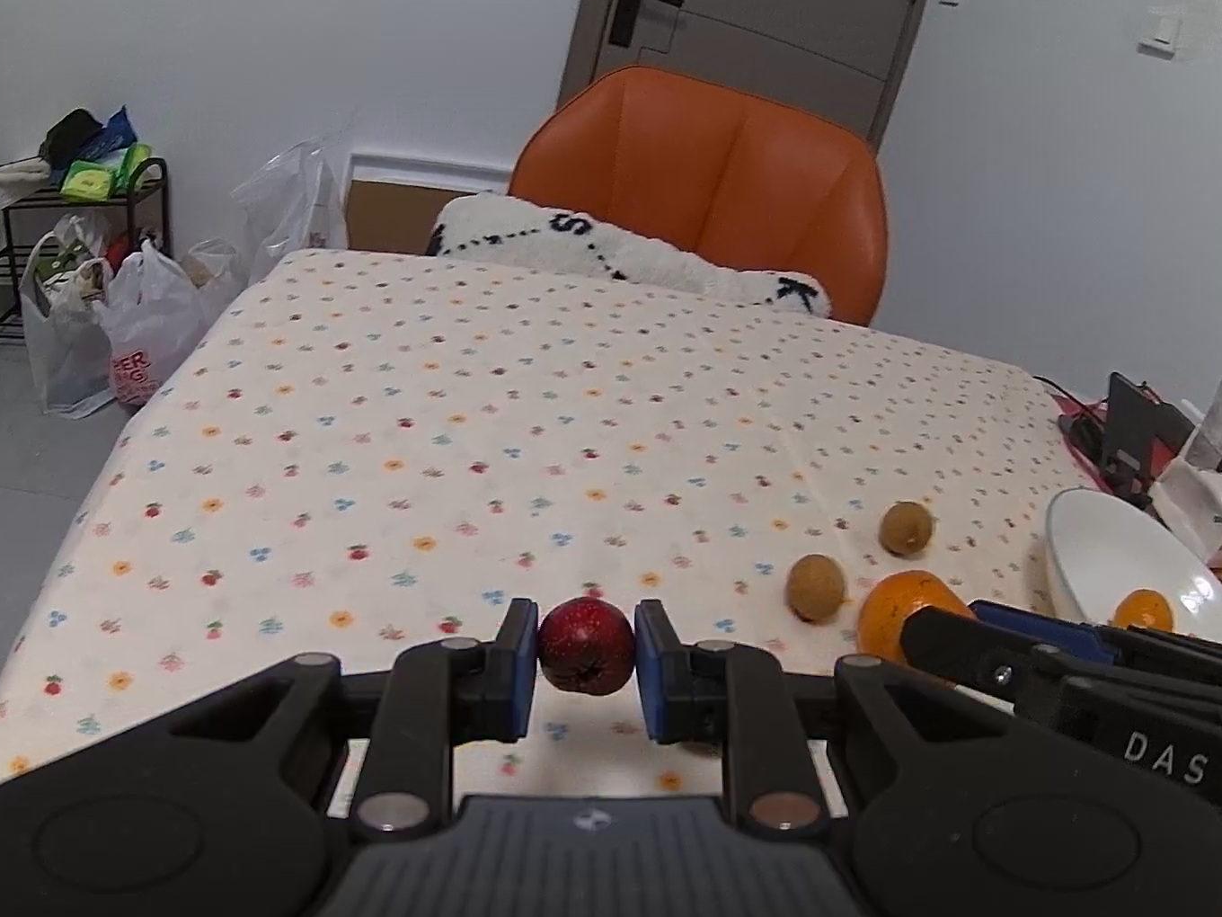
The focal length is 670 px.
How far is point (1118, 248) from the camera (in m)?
0.88
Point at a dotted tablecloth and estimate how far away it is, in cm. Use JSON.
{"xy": [508, 414], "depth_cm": 33.5}
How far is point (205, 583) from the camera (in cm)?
20.9
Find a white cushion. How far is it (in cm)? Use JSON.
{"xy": [624, 253], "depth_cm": 75.1}
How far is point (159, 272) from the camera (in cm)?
114.2
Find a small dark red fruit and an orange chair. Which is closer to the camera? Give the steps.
Small dark red fruit: pixel (586, 645), depth ≈ 13.8 cm
Orange chair: pixel (710, 190), depth ≈ 81.6 cm
Compare the depths: 13.8 < 81.6
Answer: small dark red fruit
